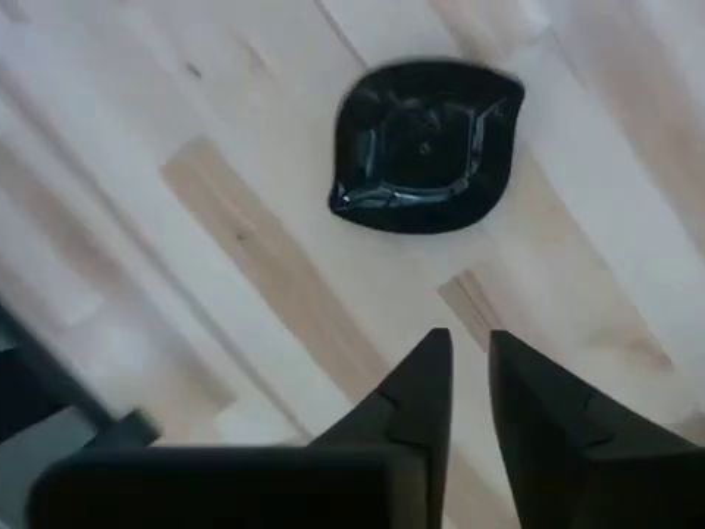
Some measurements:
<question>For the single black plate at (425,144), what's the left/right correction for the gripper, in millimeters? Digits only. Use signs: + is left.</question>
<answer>11</answer>
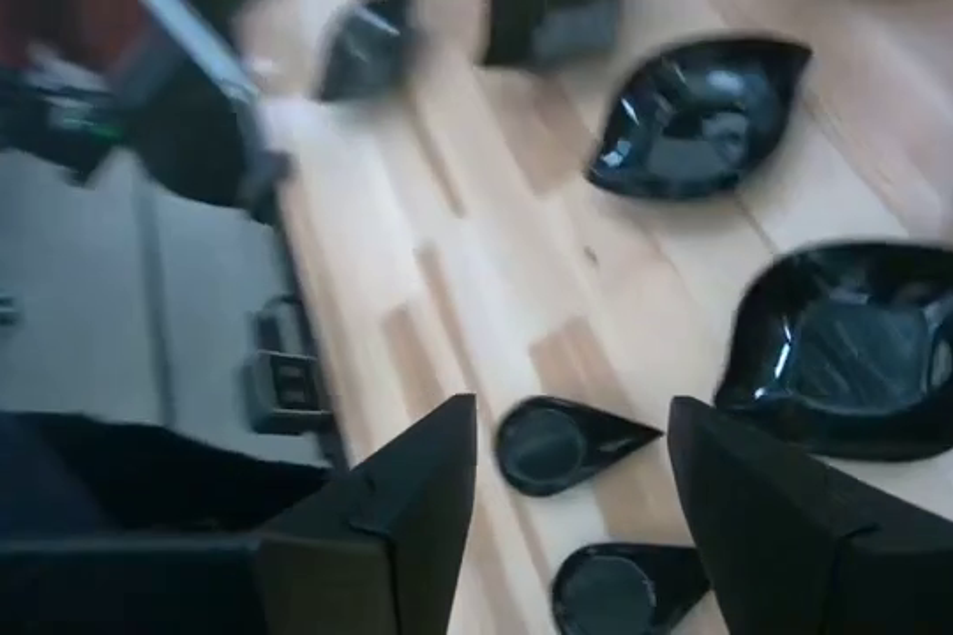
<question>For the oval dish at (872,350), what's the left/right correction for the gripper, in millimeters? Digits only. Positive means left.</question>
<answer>-122</answer>
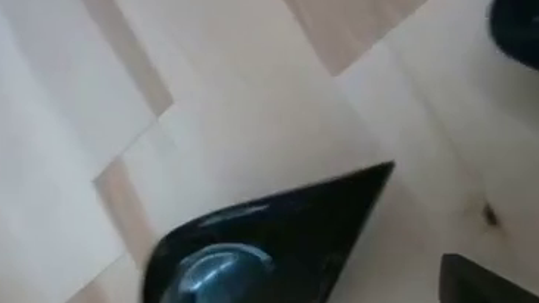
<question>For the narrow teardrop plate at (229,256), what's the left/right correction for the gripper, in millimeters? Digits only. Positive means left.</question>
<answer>37</answer>
